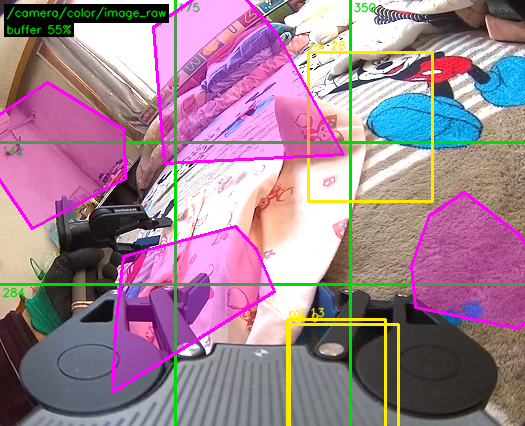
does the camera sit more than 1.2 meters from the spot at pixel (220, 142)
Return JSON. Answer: {"result": false}
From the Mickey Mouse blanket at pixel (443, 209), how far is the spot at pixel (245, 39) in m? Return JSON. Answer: {"result_m": 1.334}
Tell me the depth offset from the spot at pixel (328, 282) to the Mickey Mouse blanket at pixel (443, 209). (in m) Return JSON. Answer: {"result_m": -0.032}
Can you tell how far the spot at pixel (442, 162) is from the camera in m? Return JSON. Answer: {"result_m": 0.123}
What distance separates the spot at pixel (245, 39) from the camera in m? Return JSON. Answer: {"result_m": 1.026}
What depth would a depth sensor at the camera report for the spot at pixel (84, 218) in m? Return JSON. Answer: {"result_m": 1.712}
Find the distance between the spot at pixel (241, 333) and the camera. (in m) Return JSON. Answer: {"result_m": 0.155}
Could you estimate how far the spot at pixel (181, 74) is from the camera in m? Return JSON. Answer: {"result_m": 1.432}
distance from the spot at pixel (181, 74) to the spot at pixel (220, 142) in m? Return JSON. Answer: {"result_m": 1.213}
